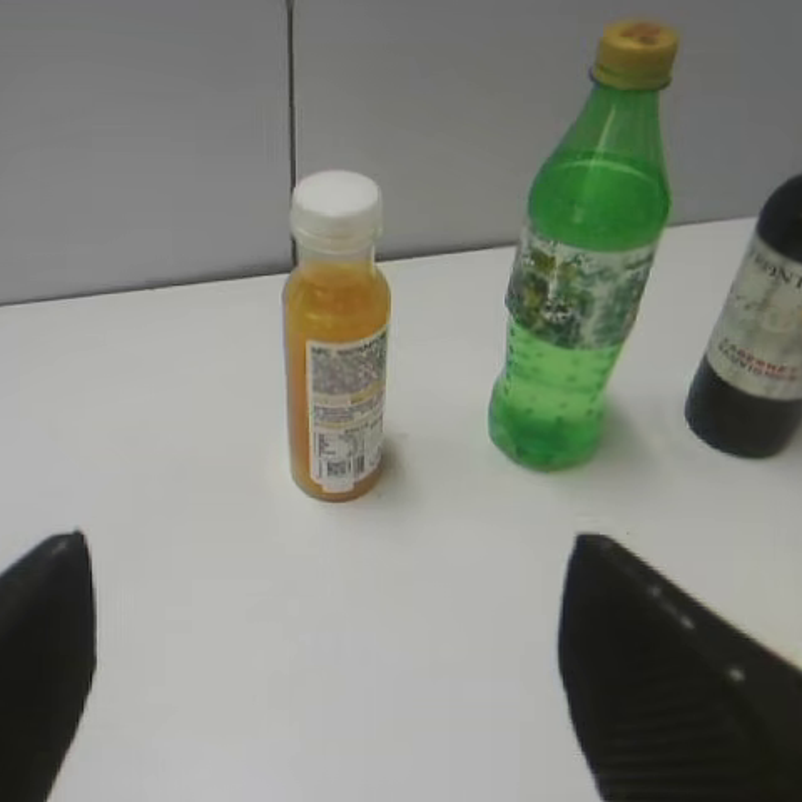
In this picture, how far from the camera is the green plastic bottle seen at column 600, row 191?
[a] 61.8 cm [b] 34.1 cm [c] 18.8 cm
b
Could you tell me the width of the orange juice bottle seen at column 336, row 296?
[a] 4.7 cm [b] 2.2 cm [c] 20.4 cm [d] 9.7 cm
a
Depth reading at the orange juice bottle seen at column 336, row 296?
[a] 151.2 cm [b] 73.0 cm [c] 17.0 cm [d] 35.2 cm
d
